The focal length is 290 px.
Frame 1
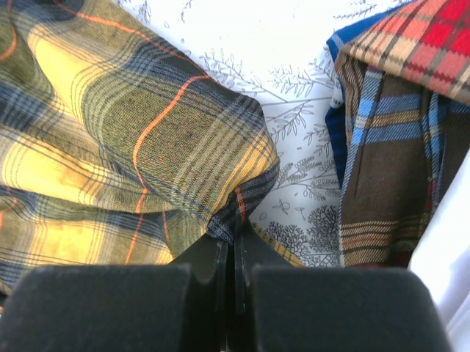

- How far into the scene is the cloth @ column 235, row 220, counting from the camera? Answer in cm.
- about 11.9cm
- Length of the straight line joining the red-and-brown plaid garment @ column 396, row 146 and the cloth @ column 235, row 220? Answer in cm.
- about 8.3cm
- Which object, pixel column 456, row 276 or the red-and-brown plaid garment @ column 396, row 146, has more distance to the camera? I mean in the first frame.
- the red-and-brown plaid garment @ column 396, row 146
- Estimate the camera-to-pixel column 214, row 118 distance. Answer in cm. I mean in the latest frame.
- about 13.5cm
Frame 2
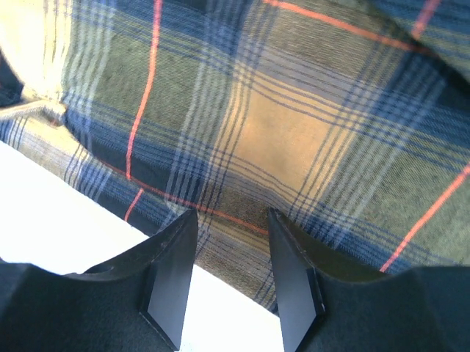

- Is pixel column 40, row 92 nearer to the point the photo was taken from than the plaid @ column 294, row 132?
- no
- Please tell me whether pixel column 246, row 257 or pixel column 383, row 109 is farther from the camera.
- pixel column 246, row 257
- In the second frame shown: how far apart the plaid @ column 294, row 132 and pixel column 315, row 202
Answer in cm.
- about 3.4cm
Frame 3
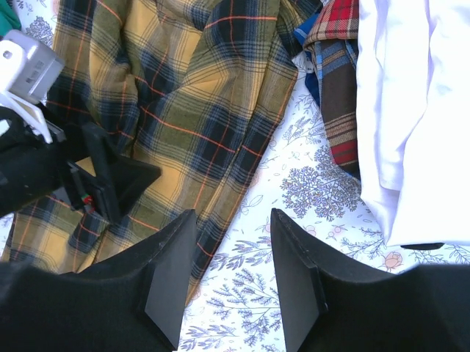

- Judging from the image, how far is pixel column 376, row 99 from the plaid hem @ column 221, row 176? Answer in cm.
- about 18.9cm
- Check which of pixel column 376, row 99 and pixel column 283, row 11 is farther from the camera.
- pixel column 283, row 11
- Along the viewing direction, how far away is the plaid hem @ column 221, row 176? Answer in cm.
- about 34.3cm
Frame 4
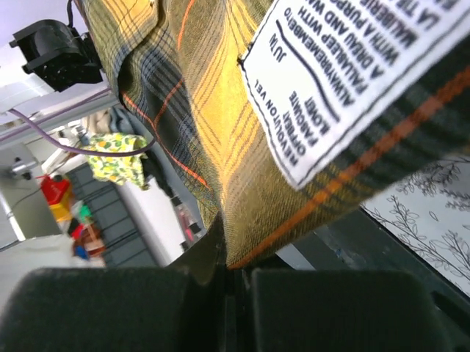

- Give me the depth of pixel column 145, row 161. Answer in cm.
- about 87.5cm
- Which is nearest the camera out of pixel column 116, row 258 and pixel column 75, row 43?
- pixel column 75, row 43
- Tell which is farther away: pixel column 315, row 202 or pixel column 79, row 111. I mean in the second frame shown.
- pixel column 79, row 111
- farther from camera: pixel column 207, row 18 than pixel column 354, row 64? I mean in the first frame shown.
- yes
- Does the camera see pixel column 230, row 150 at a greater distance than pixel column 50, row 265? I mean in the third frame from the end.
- no
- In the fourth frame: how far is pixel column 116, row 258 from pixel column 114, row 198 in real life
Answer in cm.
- about 60.2cm
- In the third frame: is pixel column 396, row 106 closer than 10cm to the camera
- no
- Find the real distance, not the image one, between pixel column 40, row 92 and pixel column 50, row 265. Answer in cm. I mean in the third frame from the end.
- about 14.6cm
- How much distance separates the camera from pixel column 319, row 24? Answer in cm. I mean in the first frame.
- about 18.4cm
